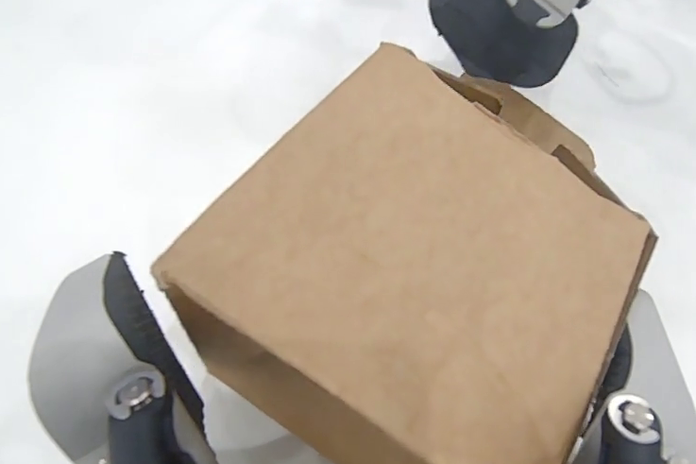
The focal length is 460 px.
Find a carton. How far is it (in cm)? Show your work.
Location: (417, 283)
Edges: (262, 158), (590, 397)
Size in pixels = √((590 - 262)² + (397 - 158)²) = 406 px
Real size ≈ 8.4 cm
Depth = focal length × real size / size in pixels = 460 × 8.4 / 406 = 9.5 cm
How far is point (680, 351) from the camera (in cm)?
19.9
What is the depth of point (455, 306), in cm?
9.1
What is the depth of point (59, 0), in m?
0.190
